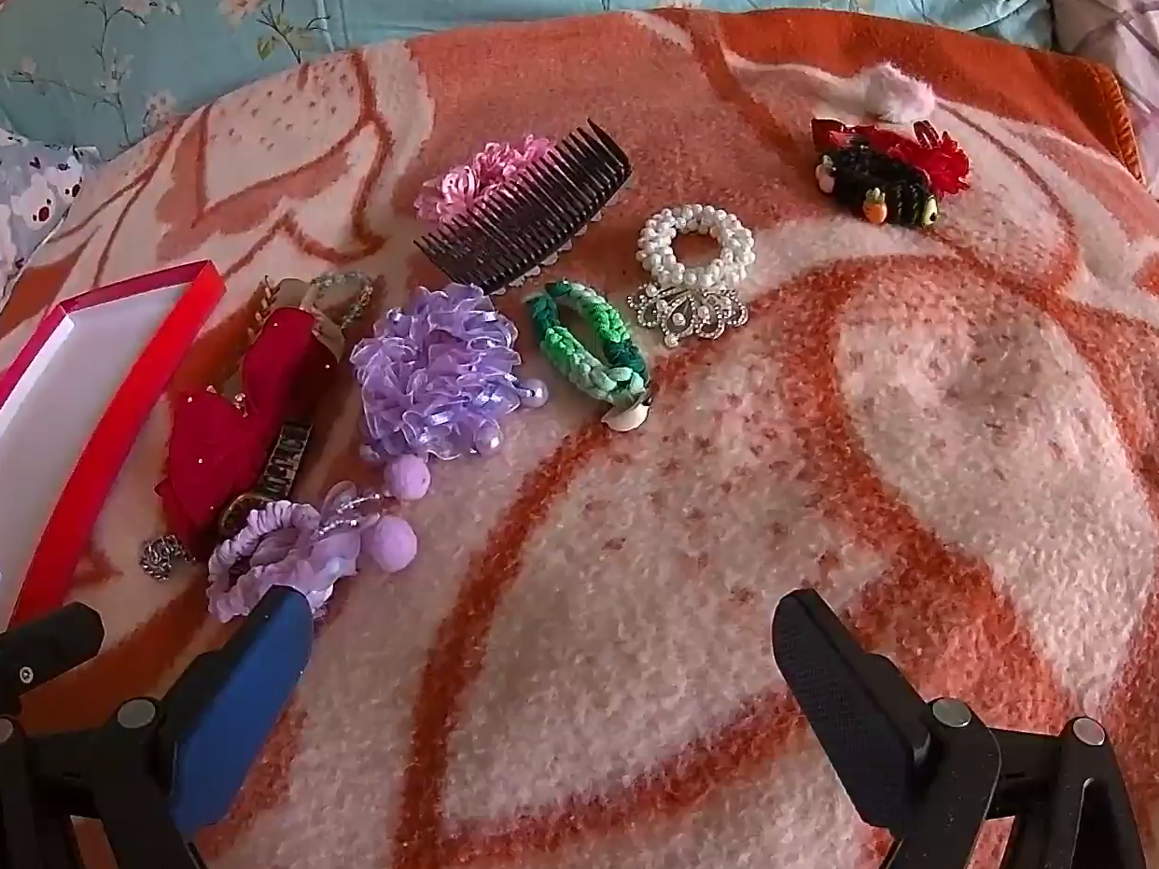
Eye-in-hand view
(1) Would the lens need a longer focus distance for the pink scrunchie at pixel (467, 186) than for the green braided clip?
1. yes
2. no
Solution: 1.
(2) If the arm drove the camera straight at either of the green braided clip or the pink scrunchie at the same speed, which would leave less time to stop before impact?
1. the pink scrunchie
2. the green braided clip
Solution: 2.
